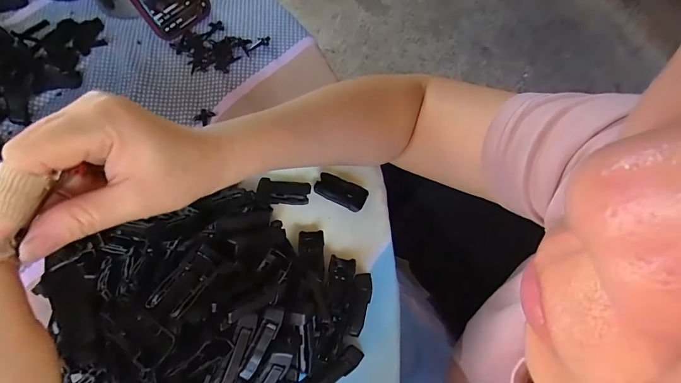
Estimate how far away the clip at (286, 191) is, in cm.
32.4
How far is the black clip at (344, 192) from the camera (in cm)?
33.0
